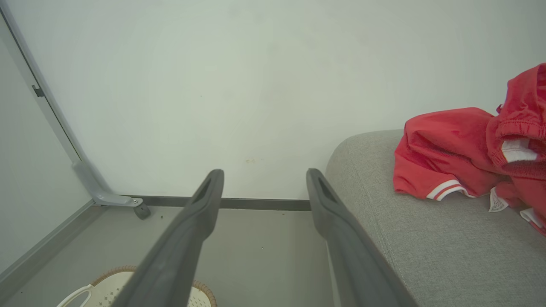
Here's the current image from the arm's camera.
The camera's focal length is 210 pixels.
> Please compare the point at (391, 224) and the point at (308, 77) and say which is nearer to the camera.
point at (391, 224)
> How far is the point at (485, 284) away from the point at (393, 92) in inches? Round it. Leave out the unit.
17
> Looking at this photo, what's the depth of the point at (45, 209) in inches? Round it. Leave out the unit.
25
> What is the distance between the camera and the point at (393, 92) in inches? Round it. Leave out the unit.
20
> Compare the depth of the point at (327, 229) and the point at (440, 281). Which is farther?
point at (440, 281)
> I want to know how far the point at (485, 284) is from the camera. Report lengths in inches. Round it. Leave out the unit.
7
